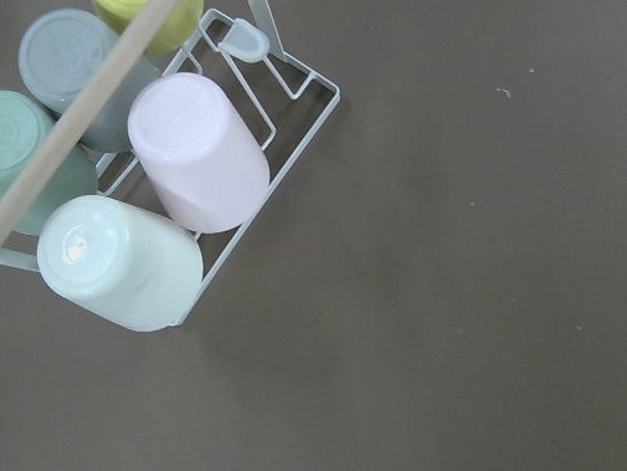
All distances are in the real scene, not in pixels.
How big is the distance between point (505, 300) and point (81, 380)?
329 millimetres

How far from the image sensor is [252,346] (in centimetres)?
43.7

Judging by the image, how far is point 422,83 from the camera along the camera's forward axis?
0.457m

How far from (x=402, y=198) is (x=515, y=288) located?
0.105m

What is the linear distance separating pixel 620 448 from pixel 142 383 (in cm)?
34.6

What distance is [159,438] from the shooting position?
432mm

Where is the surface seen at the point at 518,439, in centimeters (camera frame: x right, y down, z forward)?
(14.4, 14.3, 41.5)

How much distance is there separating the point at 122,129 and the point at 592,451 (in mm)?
382

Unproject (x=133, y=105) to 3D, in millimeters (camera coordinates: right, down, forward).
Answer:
(-97, -70, 306)

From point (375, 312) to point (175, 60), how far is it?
10.12 inches

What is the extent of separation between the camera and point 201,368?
43.8 centimetres

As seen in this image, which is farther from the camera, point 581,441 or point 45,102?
point 581,441

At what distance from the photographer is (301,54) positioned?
468 mm

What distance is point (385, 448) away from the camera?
420 mm

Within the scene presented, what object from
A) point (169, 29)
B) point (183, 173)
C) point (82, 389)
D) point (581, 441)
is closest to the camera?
point (183, 173)

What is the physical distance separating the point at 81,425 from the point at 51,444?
2.8 centimetres

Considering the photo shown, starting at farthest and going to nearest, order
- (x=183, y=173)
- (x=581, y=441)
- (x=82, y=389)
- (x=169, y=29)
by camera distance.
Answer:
(x=82, y=389) > (x=581, y=441) > (x=169, y=29) > (x=183, y=173)

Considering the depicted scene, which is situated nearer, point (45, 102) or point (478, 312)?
point (45, 102)

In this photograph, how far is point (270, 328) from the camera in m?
0.438

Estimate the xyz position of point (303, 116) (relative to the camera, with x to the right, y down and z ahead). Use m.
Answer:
(-0.008, -0.095, 0.459)

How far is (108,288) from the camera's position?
293 mm

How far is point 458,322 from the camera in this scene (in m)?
0.429

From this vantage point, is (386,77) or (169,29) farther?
(386,77)
